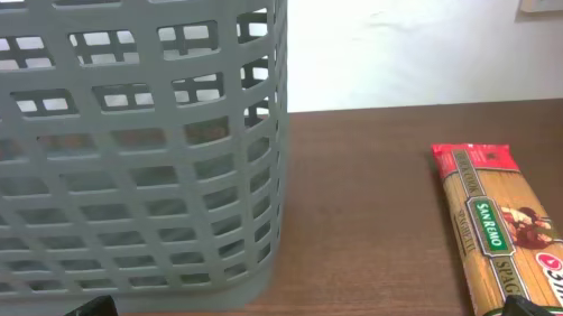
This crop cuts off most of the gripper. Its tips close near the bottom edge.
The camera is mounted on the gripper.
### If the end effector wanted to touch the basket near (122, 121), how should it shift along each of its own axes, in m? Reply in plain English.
Measured from the fingertips in the tool frame, the basket near (122, 121) lies 0.091 m to the left, 0.025 m up and 0.097 m forward.

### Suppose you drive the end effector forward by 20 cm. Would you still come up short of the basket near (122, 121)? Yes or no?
No.

